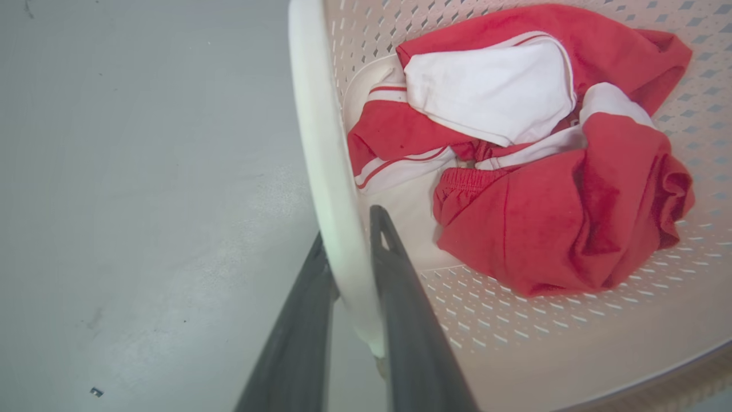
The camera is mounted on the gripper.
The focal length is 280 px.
Quick one: depth of the point at <637, 50> in inches?

approx. 9.0 in

I want to know how far the point at <479, 256> is from the camera. Answer in inches.

approx. 9.3 in

Tell me the distance from the viewpoint to the point at <64, 137>. Answer in inches.

approx. 10.3 in

From the camera, how far is the point at <509, 161> in inches?

approx. 9.2 in

Looking at this photo, what's the depth of the point at <599, 236> in inches?

approx. 7.8 in

How far is the point at <637, 50> away from the point at <528, 18> in inches?

approx. 4.0 in

